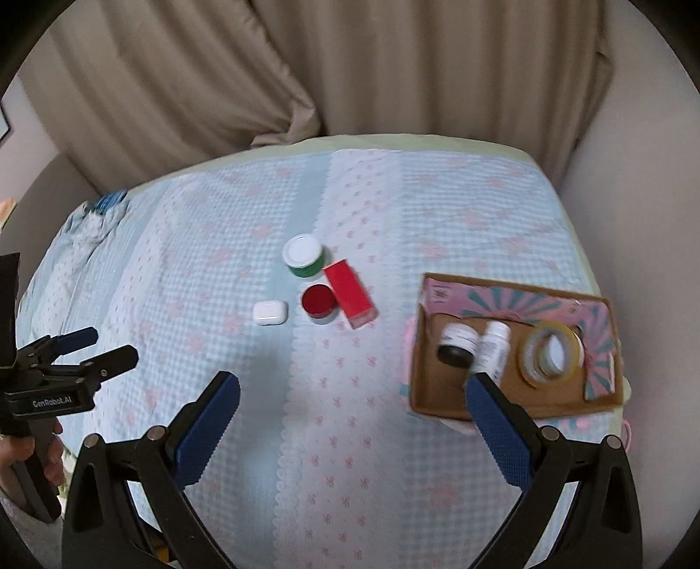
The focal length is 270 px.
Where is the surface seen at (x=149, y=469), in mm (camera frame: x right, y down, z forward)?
(-55, 47, 46)

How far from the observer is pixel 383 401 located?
0.36 metres

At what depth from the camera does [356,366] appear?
0.39m

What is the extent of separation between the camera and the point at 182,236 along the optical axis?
0.58 m

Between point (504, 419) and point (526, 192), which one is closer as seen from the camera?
point (504, 419)

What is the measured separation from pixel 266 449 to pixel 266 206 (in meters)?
0.50

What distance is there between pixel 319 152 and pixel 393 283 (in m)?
0.45

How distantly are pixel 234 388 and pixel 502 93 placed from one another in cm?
92.0

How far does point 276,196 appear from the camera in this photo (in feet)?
1.93

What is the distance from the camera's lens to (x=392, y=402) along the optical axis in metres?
0.36

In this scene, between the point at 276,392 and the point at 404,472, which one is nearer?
the point at 404,472

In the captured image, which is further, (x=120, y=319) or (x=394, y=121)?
(x=394, y=121)

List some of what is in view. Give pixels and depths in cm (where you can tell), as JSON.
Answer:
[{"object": "white lid", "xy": [305, 255], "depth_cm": 43.5}, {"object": "cardboard box", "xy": [422, 385]}, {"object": "round red-lidded jar", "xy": [320, 303], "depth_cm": 40.6}, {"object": "white bottle", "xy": [494, 350], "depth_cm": 32.0}, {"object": "tape roll", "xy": [550, 352], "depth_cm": 30.1}, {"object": "dark jar", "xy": [457, 346], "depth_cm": 33.0}]

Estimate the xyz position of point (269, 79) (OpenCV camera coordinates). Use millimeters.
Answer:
(-225, -615, 538)

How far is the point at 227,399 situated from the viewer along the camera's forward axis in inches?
3.65

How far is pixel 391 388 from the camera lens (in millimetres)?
368

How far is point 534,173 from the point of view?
513mm

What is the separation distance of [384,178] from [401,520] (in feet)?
2.11
